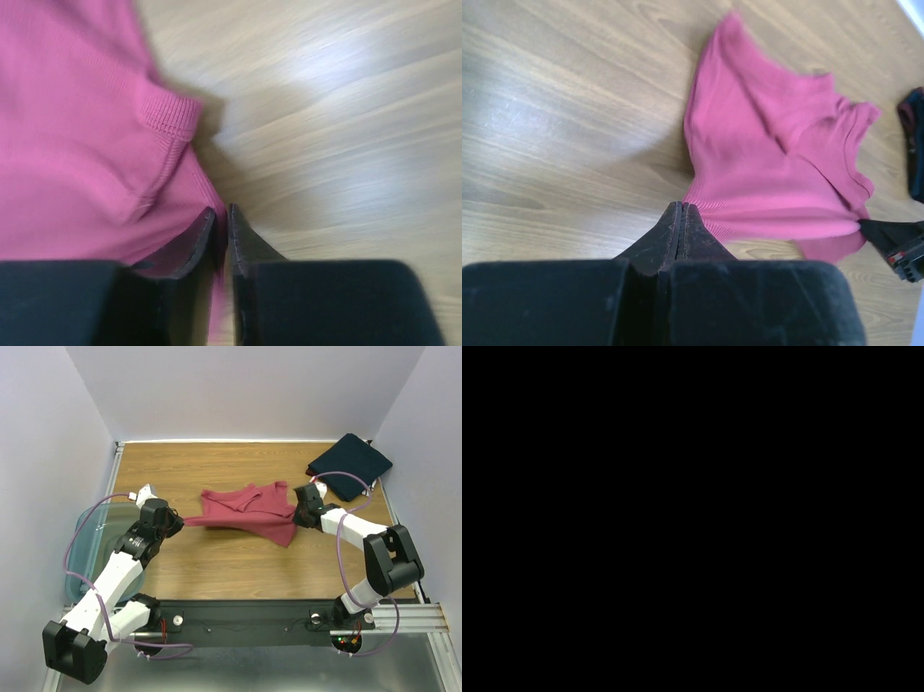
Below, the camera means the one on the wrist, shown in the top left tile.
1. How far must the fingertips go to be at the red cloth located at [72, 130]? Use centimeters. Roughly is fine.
11 centimeters
